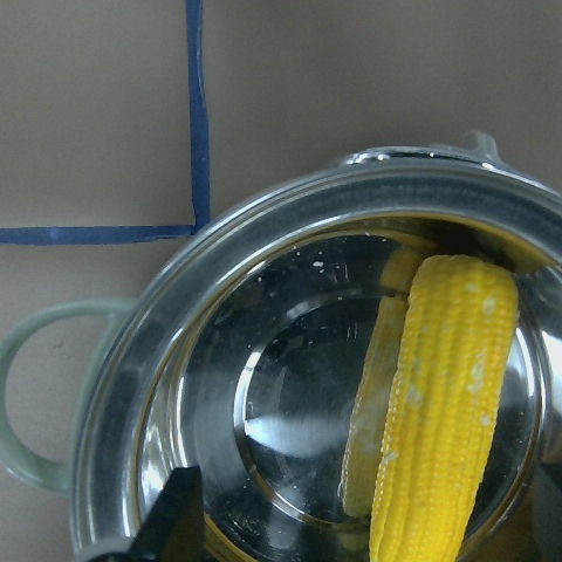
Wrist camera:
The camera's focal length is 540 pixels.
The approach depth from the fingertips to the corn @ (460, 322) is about ninety millimetres.
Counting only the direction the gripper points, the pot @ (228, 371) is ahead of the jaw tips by one hundred twenty-two millimetres.
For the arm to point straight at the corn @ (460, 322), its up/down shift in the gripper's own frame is thirty millimetres up.
